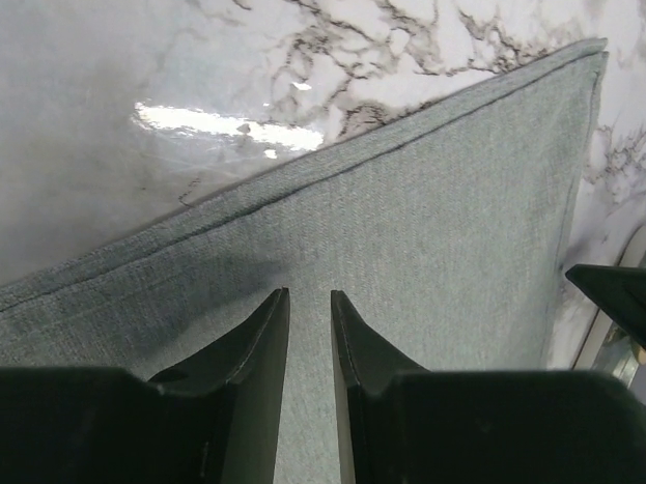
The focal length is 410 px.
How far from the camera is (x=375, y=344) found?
0.092 m

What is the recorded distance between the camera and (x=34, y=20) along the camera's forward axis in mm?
93

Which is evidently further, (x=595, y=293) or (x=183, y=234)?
(x=595, y=293)

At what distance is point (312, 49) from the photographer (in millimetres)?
137

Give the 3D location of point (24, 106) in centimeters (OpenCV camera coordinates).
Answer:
(-7.1, -3.2, 9.7)

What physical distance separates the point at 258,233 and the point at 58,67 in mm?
74

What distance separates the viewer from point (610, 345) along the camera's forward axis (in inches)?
21.02

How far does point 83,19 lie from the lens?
98 mm

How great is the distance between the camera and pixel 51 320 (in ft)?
0.375

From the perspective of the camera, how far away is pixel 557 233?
308mm

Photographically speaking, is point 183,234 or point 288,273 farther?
point 288,273

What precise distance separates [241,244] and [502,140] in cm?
15.8

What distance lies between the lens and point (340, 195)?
16.4 centimetres

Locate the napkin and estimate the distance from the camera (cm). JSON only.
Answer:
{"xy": [427, 221], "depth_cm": 20.4}

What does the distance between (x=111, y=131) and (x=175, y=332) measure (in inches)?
2.69

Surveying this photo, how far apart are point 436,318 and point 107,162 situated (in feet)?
0.634

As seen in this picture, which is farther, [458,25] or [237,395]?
[458,25]

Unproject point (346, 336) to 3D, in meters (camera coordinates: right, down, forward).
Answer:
(0.006, 0.023, 0.097)
